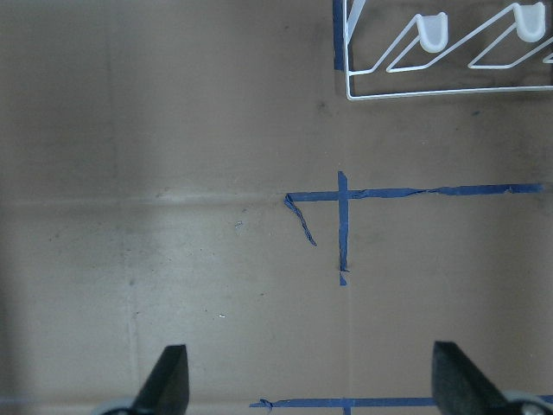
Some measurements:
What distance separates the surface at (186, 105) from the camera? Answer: 44.2 cm, roughly.
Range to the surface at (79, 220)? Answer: 46.0 cm, roughly.
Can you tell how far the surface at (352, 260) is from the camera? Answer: It's about 44.9 cm away.
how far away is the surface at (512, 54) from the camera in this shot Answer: Depth: 41.9 cm.
